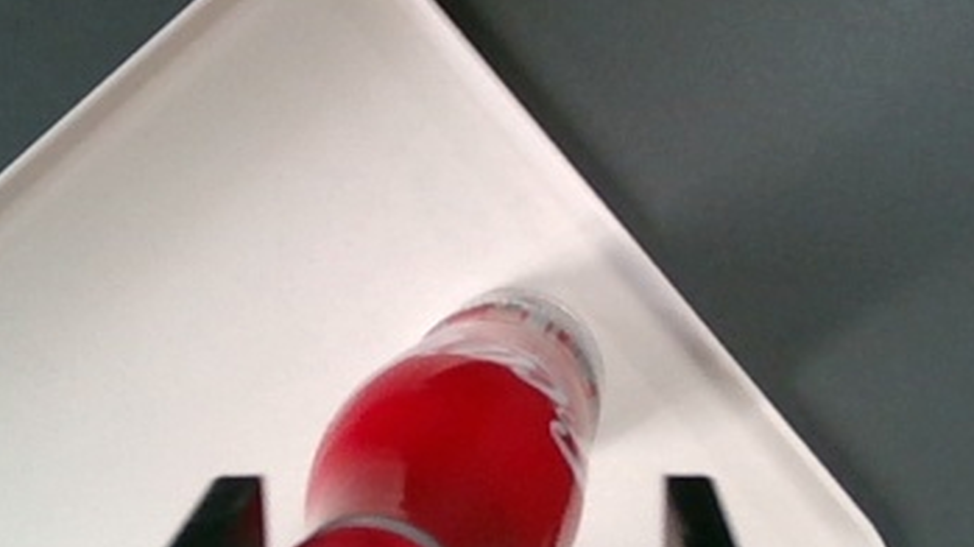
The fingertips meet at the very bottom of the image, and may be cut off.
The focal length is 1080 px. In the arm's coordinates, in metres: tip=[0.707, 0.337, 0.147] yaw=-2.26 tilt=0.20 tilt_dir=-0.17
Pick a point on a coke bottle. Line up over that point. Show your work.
Coke bottle: at (453, 506)
Spot straight below the gripper: (450, 524)
Error right in the image ≈ -0.002 m
Error up in the image ≈ -0.001 m
Image right, in the arm's axes = (cos(yaw), sin(yaw)) = (cos(-2.26), sin(-2.26)) = (-0.636, -0.772)
Image up, in the arm's axes = (-sin(yaw), cos(yaw)) = (0.772, -0.636)
Move = error right × image right + error up × image up = -0.002 × (-0.636, -0.772) + (-0.001) × (0.772, -0.636) = (0.001, 0.002) m
Target = tip + move = (0.707, 0.337) + (0.001, 0.002) = (0.708, 0.339) m
Distance to move = √(0.001² + 0.002²) = 0.002 m
Already lined up (within 0.02 m)? 0.002 < 0.02, so yes
